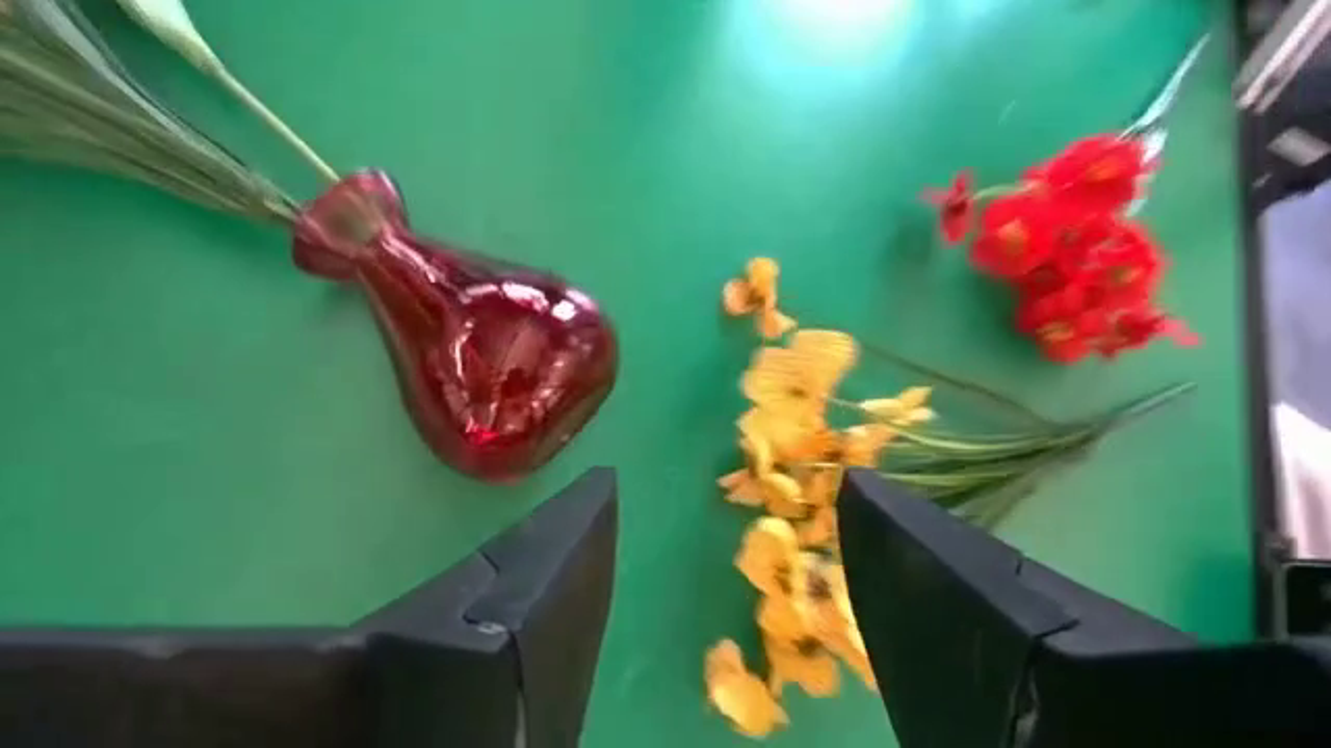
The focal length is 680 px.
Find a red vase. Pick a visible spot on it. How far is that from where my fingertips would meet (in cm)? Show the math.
Where the fingertips would meet: pixel (734, 498), depth ≈ 11.0 cm
Red vase: pixel (496, 335), depth ≈ 21.1 cm
Forward = object depth - fingertip depth = 21.1 - 11.0 = 10.1 cm
Right of the fingertips ≈ -6.5 cm
Down from the fingertips ≈ -3.3 cm
Total distance = √(forward² + right² + down²) = √(10.1² + (-6.5)² + (-3.3)²) = 12.5 cm
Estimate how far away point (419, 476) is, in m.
0.23
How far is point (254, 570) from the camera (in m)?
0.21
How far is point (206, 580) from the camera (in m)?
0.21
